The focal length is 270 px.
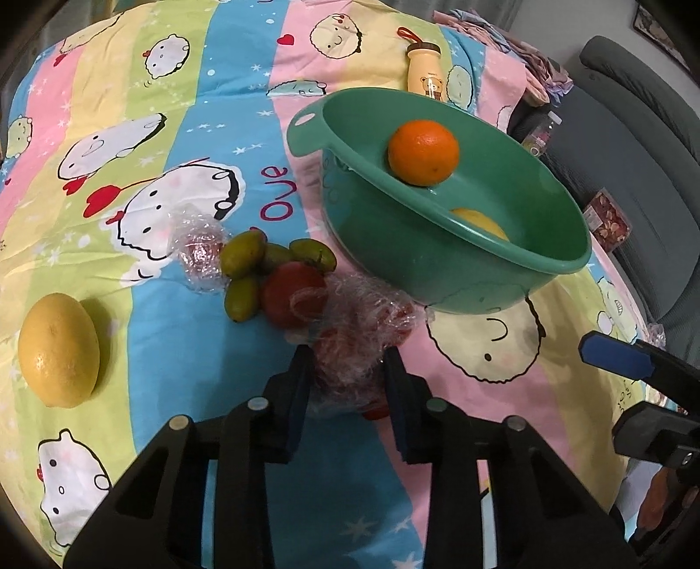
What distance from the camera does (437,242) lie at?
10.1 cm

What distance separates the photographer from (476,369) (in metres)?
0.14

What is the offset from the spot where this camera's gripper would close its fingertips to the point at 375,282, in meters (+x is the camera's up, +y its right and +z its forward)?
(0.036, 0.012, 0.002)

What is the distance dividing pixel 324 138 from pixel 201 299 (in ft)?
0.34

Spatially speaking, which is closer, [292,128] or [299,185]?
[292,128]

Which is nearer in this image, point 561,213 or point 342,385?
point 342,385

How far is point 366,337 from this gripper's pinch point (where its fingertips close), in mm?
21

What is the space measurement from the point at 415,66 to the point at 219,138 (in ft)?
1.17

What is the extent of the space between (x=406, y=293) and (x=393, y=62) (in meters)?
0.46

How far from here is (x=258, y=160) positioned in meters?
0.21

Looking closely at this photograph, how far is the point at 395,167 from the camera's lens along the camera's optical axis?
21.7cm

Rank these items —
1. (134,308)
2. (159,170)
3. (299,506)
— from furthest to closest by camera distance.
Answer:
(159,170) > (134,308) > (299,506)

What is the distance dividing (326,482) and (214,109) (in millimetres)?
402

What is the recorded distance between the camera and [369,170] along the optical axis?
0.313ft

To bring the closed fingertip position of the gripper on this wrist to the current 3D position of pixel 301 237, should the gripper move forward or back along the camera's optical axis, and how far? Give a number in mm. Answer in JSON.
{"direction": "forward", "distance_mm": 40}

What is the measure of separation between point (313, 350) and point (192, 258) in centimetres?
7.9

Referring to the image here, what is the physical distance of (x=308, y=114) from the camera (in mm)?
129

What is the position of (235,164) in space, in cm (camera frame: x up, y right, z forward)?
(10.5, -10.0, 20.0)

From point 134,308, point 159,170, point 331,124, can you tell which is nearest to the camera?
point 134,308

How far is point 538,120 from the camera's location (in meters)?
0.49

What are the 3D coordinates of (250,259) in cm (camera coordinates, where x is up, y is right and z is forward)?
(1.3, -4.9, 12.4)

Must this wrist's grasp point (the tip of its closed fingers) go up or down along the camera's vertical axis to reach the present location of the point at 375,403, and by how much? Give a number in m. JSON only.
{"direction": "down", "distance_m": 0.018}

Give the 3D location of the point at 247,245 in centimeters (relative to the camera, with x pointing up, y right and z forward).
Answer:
(2.0, -5.0, 12.3)

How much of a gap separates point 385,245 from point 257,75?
1.323ft

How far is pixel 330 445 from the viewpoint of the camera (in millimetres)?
105

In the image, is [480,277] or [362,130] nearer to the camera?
[480,277]

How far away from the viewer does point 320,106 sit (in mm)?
131
